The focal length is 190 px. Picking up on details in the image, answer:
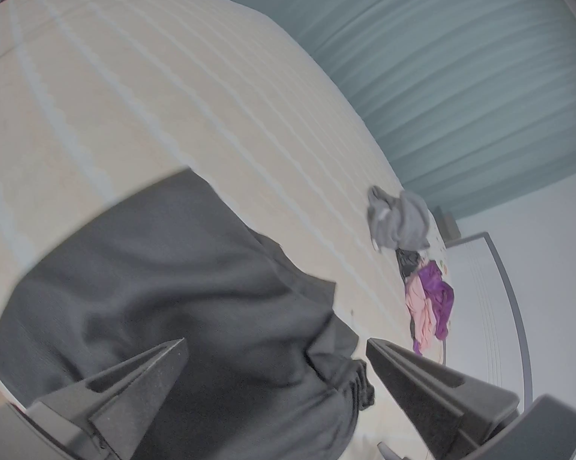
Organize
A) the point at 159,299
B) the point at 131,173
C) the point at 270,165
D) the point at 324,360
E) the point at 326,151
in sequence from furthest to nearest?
the point at 326,151
the point at 270,165
the point at 324,360
the point at 131,173
the point at 159,299

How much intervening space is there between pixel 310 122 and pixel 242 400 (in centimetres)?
49.2

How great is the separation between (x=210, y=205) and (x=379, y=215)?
37.8 centimetres

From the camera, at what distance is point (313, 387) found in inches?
6.35

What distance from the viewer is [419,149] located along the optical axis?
4.108ft

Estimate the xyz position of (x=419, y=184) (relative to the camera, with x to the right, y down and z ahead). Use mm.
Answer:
(1057, -387, 1398)

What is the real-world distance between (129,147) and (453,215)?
79.95 inches

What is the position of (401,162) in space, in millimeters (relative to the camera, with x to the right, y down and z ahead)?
(873, -538, 1366)

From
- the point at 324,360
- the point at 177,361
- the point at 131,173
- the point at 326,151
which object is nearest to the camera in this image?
the point at 177,361

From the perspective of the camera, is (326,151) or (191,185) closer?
(191,185)

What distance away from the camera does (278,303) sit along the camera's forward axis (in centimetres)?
16.8

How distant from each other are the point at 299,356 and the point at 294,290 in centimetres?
6.5

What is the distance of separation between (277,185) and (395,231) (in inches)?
11.64

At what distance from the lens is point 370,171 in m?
0.634

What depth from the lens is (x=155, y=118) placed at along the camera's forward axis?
15.9 cm

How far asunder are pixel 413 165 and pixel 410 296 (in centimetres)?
126.7

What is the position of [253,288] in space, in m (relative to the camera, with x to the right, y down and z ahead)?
(-0.029, 0.049, 0.156)

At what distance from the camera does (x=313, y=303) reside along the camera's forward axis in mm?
197

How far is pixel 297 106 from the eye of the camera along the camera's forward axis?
1.330 feet

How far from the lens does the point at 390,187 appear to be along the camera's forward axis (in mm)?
804

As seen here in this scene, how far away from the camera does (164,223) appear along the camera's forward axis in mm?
128

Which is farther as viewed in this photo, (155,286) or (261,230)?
(261,230)

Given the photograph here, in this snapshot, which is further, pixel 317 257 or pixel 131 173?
pixel 317 257
